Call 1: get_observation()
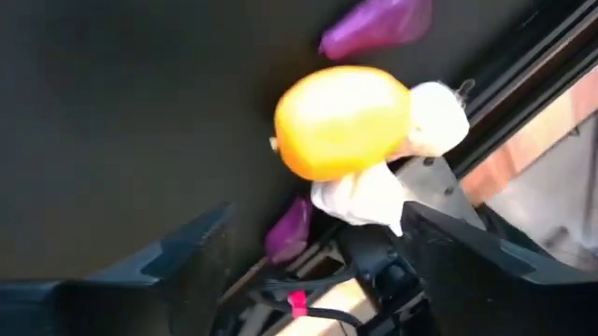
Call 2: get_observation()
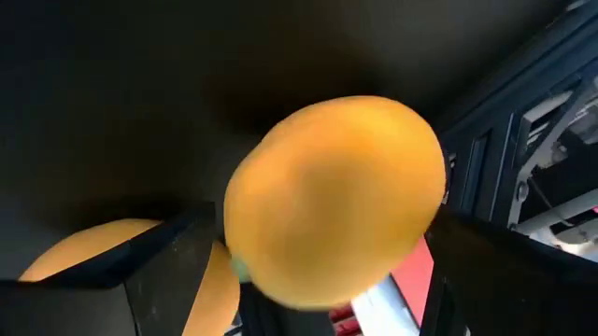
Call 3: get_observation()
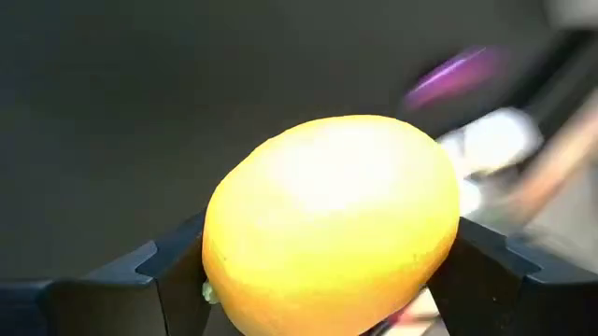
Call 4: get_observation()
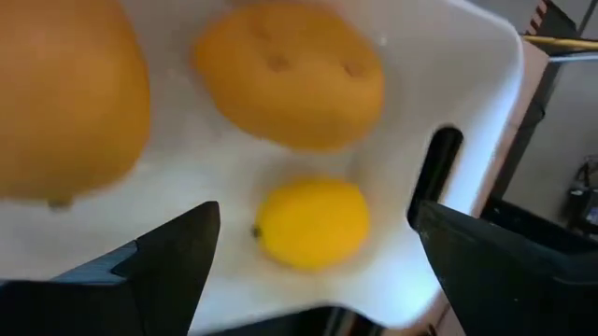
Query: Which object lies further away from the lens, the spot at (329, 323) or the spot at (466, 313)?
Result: the spot at (329, 323)
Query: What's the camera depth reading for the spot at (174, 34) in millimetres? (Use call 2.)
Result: around 67 millimeters
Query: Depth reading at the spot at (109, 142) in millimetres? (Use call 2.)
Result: around 86 millimeters
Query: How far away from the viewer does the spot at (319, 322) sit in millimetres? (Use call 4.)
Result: around 238 millimeters
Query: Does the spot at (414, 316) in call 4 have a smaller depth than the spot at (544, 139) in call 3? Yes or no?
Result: yes
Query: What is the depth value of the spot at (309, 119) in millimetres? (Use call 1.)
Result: around 146 millimeters
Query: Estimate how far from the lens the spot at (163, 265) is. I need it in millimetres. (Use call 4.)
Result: around 69 millimeters
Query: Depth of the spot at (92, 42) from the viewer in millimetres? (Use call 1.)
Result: around 125 millimeters
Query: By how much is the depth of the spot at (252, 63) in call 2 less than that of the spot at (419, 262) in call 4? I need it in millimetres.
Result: 78 millimeters
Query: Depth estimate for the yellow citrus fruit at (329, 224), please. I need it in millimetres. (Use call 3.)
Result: around 64 millimeters
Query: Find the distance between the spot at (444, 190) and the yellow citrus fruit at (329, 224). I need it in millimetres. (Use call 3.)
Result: around 31 millimeters
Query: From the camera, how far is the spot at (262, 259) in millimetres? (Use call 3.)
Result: around 65 millimeters
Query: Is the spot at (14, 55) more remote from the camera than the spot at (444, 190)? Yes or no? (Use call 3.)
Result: yes
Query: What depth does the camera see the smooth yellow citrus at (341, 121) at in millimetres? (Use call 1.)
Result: around 146 millimeters
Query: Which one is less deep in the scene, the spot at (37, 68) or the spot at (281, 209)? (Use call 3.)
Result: the spot at (281, 209)
